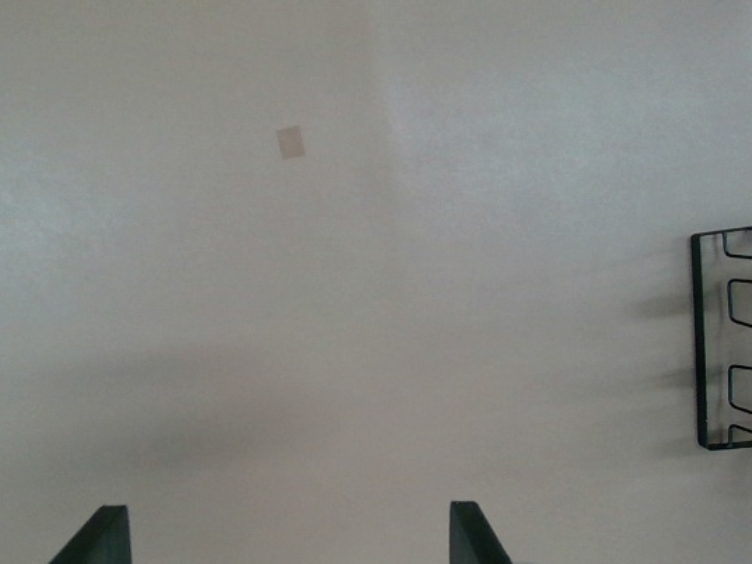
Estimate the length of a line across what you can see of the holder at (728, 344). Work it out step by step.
Real size ≈ 22.8 cm
Edges: (729, 230), (729, 448)
Size in the image = 448 − 230 = 218 px
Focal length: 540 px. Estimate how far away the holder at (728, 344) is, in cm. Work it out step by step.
Depth = focal length × real size ÷ size in the image = 540 × 22.8 ÷ 218 = 56.5 cm
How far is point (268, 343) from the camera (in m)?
0.57
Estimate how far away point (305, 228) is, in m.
0.55
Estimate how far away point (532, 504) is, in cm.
58.2
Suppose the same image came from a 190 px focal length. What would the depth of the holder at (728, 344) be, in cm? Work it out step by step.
Depth = focal length × real size ÷ size in the image = 190 × 22.8 ÷ 218 = 19.9 cm
